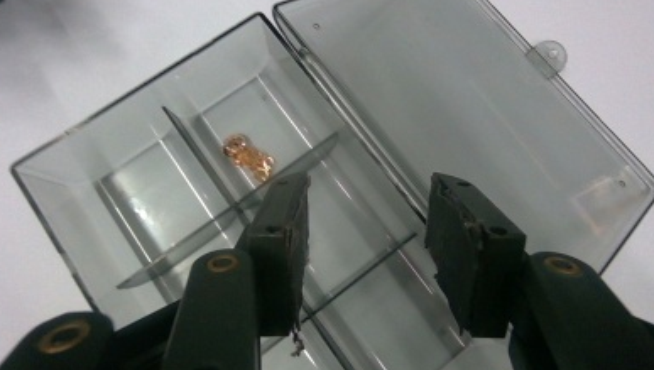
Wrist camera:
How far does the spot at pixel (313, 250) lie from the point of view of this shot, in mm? 183 mm
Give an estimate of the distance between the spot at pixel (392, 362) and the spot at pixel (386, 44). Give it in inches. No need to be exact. 7 in
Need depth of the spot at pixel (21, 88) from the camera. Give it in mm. 203 mm
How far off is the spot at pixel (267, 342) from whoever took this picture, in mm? 173 mm
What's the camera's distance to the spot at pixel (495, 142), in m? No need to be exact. 0.20 m
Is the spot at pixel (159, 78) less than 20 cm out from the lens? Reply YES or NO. YES
